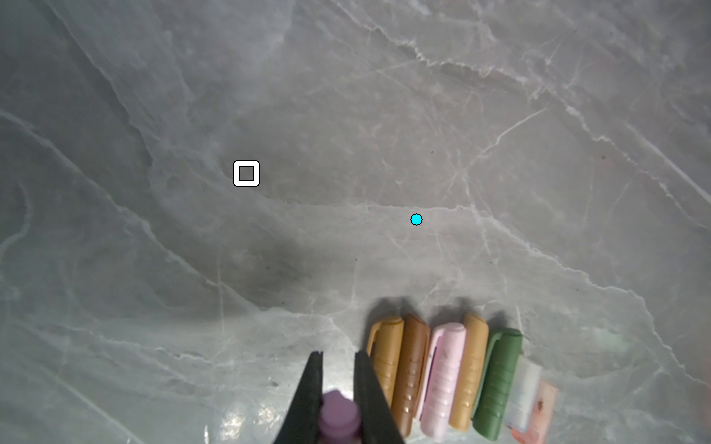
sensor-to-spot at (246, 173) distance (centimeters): 12.6
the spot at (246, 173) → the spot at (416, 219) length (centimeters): 9.5
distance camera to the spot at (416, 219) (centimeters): 14.2
